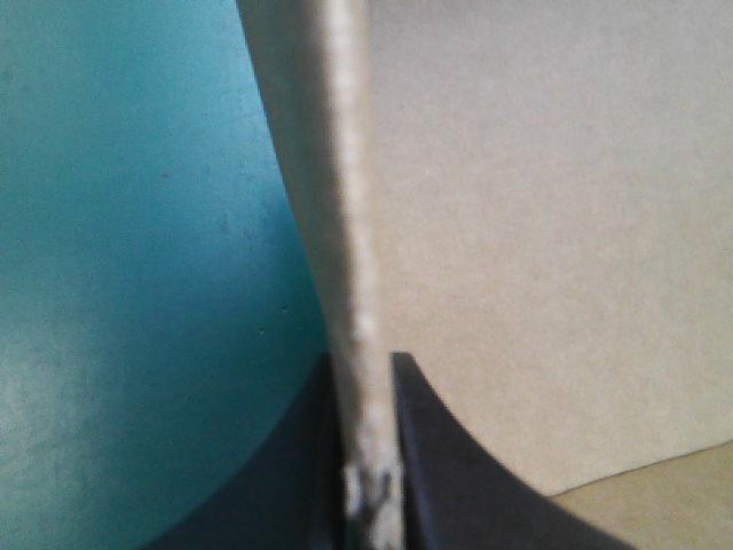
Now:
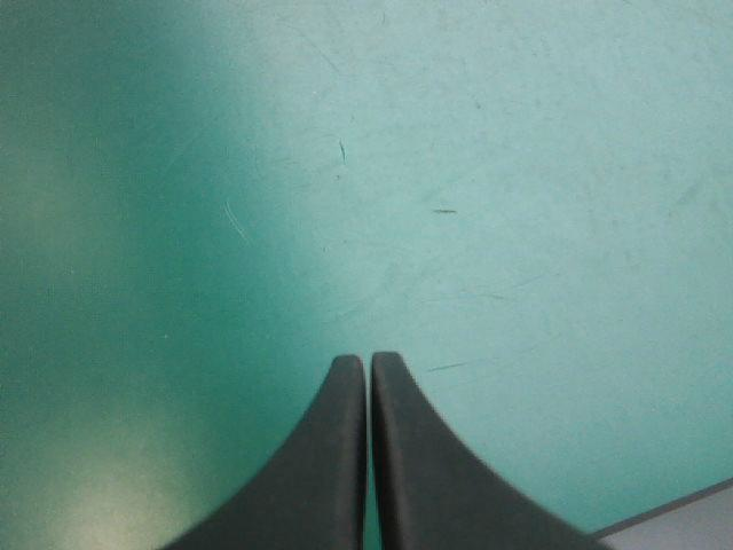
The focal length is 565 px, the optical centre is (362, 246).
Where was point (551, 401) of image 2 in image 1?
out of view
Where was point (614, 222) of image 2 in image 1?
out of view
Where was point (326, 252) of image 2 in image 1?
out of view
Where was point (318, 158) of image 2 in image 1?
out of view
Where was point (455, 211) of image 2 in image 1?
out of view
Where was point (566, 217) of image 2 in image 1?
out of view
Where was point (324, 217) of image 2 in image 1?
out of view
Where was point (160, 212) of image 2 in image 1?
out of view
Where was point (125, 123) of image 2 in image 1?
out of view
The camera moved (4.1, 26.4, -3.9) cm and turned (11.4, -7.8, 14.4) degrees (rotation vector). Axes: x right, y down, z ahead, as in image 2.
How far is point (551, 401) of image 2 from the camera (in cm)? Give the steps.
Same point in image 1: out of view, so can't triangulate
Estimated depth ≈ 21.2 cm
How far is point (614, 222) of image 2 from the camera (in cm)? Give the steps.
Same point in image 1: out of view, so can't triangulate
Estimated depth ≈ 23.2 cm
